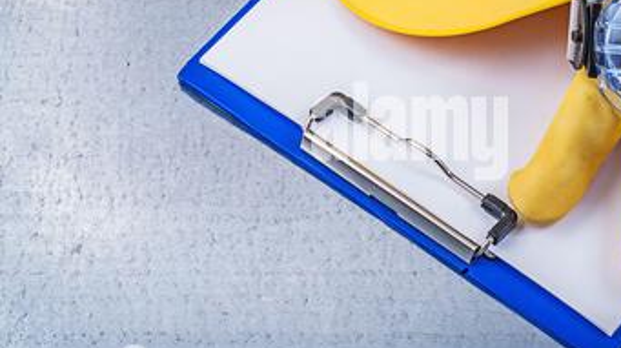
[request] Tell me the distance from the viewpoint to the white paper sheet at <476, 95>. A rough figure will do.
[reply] Looks like 0.85 m.
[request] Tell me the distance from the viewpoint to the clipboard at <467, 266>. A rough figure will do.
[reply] It's 0.81 m away.
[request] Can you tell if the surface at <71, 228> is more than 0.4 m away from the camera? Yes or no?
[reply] yes
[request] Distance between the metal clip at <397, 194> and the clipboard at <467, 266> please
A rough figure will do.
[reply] roughly 0.04 m
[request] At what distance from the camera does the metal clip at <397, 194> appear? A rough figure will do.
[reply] Estimated at 0.82 m.
